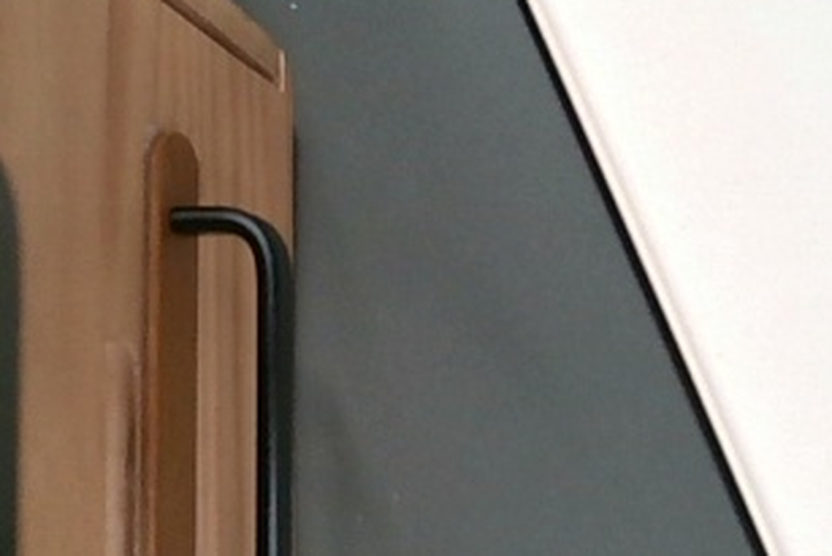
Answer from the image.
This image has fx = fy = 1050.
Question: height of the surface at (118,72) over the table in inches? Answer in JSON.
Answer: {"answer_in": 7.0}

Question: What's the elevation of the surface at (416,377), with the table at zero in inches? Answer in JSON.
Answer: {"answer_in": 0.0}

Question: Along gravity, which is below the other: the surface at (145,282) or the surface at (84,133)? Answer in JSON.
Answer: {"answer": "surface at (145,282)"}

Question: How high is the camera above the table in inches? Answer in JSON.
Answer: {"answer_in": 15.7}

